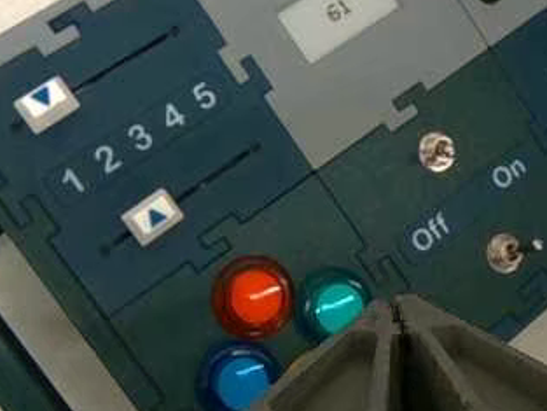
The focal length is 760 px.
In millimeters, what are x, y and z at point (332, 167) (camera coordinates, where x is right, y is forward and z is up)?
(26, 320, 16)

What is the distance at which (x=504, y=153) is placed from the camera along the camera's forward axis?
34.1 cm

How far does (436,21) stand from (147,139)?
141 mm

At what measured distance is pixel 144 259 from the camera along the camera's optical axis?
0.977 ft

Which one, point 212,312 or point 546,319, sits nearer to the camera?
point 212,312

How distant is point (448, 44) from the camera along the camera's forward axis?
340mm

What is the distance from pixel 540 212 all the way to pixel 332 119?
0.108 metres

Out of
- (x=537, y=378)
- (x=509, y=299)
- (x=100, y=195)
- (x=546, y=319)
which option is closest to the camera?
(x=537, y=378)

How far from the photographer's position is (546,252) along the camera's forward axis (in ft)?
1.120

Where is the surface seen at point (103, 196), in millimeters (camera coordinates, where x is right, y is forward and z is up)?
(-64, 296, 3)

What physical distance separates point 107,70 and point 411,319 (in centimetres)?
21.1

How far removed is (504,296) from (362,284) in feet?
0.227

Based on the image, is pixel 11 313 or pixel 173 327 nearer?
pixel 173 327

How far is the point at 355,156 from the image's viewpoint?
0.323 meters

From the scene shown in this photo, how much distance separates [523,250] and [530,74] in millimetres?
84

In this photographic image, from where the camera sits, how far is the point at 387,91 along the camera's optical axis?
0.330m

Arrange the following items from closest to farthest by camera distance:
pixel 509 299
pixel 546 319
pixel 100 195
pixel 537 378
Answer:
1. pixel 537 378
2. pixel 100 195
3. pixel 509 299
4. pixel 546 319

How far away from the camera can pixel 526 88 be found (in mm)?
348

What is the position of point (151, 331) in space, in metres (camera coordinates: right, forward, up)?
(-0.046, 0.297, -0.048)

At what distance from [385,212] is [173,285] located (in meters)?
0.094

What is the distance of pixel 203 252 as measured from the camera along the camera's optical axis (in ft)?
0.995

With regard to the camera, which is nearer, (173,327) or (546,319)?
(173,327)

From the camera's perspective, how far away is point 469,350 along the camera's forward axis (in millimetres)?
106
